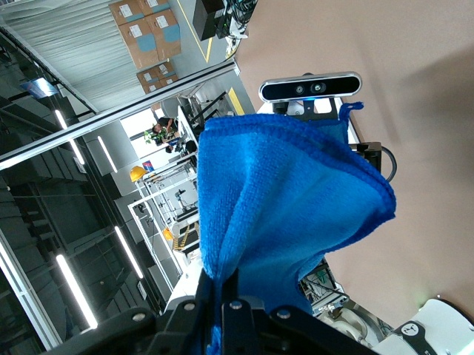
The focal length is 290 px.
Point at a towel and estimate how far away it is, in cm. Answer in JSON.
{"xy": [289, 196], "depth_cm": 16.0}
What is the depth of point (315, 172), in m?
0.16
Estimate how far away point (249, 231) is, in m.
0.15
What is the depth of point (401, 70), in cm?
51.1
